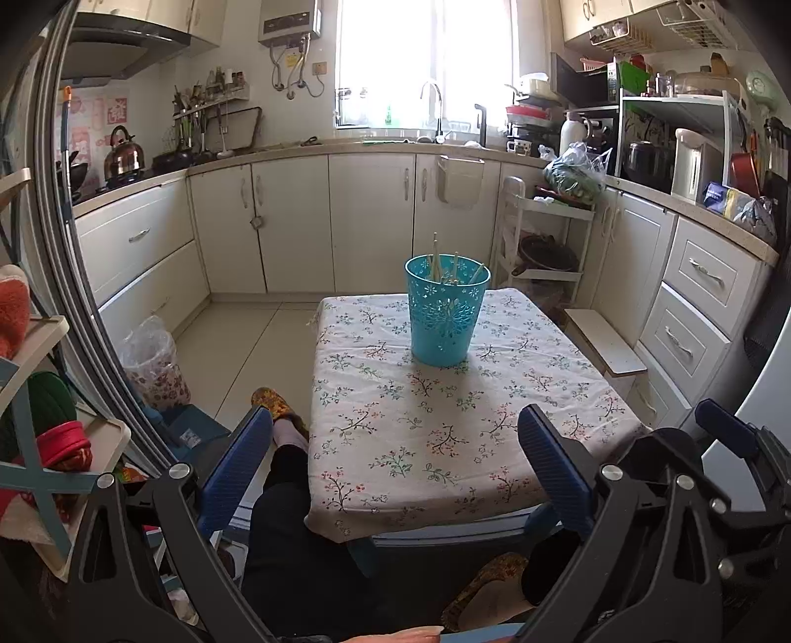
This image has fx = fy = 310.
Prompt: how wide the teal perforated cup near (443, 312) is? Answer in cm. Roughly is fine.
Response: I'd estimate 12 cm.

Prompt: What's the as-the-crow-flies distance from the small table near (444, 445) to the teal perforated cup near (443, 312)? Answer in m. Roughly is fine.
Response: My estimate is 0.19 m.

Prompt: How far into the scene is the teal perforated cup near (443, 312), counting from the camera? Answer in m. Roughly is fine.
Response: 0.45 m or so.

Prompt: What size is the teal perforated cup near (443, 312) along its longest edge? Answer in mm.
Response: around 196 mm

